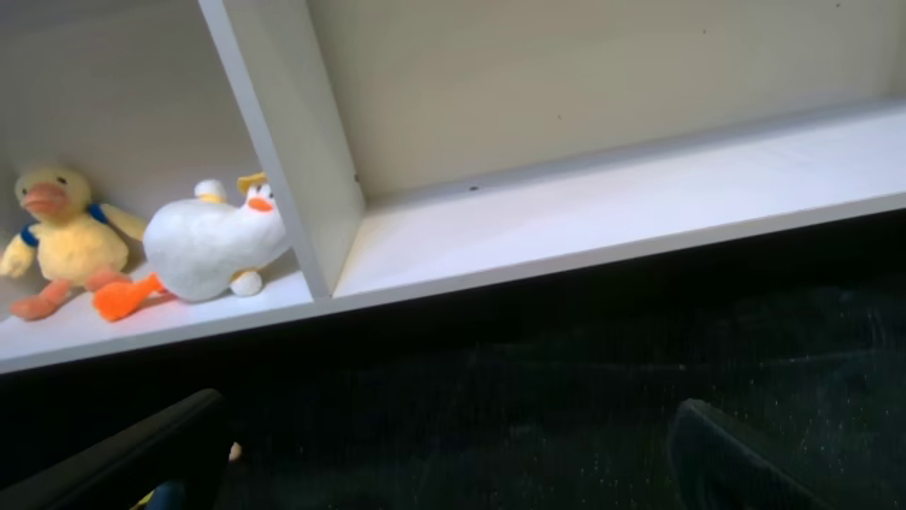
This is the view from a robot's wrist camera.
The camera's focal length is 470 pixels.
Input: In the photo, does the yellow plush duck located at (79, 248) appear to the left of the hand? Answer yes or no.
Output: yes
Input: In the photo, does the white duck plush appear to the left of the hand? Answer yes or no.
Output: yes
Input: From the camera, how far is the white duck plush? (in cm) No need to be exact. Just the number.
Output: 33
Input: In this picture, how far from the camera is the yellow plush duck located at (79, 248)? (in cm) No need to be exact. Just the number.
Output: 40
